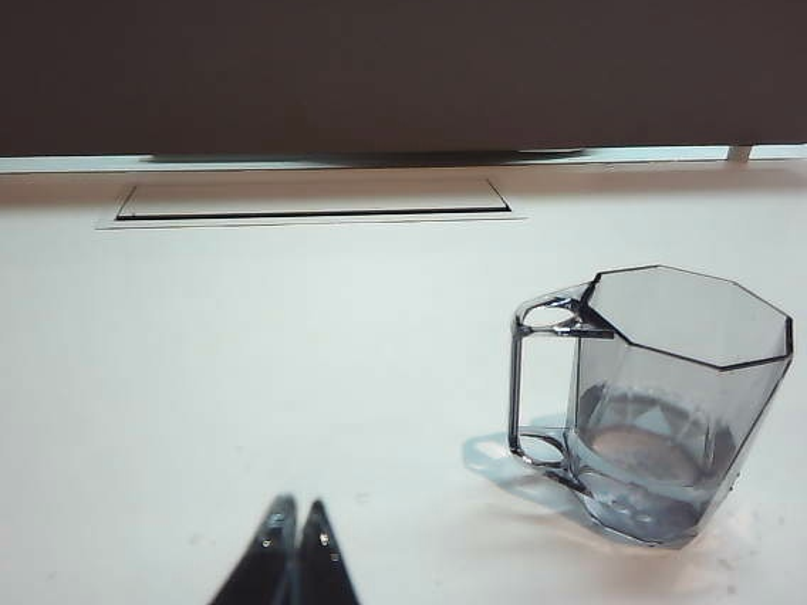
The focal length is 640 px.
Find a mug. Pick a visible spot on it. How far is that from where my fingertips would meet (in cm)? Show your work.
Where the fingertips would meet: pixel (301, 524), depth ~ 9.5 cm
Mug: pixel (701, 392), depth ~ 23.8 cm
Forward = object depth - fingertip depth = 23.8 - 9.5 = 14.3 cm
Right of the fingertips ~ 13.3 cm
Down from the fingertips ~ 0.9 cm
Total distance = sqrt(forward**2 + right**2 + down**2) = sqrt(14.3**2 + 13.3**2 + 0.9**2) = 19.5 cm
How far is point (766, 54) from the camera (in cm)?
69.1
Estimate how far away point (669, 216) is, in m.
0.616
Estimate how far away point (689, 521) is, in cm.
27.7
